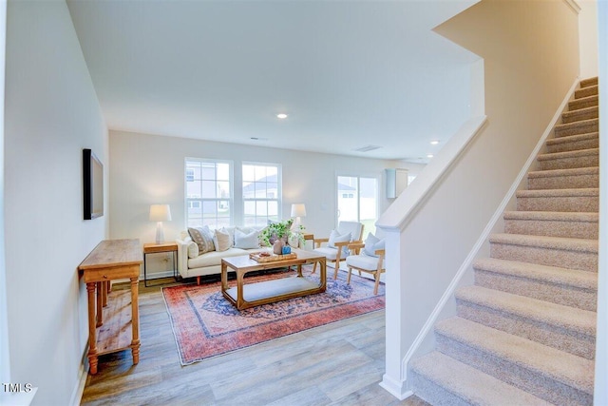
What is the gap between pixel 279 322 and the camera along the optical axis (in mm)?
2955

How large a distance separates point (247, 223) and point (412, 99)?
3.77m

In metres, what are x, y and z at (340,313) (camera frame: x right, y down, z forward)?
(0.40, 1.21, 3.19)

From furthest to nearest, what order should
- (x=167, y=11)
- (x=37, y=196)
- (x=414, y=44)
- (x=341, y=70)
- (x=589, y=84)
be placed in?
(x=589, y=84) → (x=341, y=70) → (x=414, y=44) → (x=167, y=11) → (x=37, y=196)

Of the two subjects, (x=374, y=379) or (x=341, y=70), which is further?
(x=341, y=70)

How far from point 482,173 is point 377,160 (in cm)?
545

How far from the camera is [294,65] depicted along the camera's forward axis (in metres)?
2.49

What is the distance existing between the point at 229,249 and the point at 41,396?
3.65m

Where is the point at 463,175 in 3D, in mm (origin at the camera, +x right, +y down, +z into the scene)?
(1199, -208, 2193)

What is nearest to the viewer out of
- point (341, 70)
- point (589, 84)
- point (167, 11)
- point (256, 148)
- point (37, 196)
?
point (37, 196)

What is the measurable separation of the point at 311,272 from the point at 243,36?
12.4 feet

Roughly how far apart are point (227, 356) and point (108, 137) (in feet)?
12.8

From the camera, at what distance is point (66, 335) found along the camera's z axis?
5.62ft

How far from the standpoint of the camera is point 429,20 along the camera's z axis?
192cm

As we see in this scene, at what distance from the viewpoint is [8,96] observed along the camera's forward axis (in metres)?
0.98

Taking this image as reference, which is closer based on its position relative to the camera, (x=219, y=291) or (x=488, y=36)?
(x=488, y=36)

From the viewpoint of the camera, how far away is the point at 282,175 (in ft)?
20.3

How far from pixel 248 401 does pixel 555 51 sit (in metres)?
4.56

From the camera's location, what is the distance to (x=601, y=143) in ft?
3.44

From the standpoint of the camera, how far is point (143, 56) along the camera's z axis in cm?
231

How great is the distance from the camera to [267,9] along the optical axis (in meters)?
1.78

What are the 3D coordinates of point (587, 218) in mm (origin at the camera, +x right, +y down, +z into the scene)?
(1989, 107, 2041)

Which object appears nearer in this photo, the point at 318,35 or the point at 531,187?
the point at 318,35
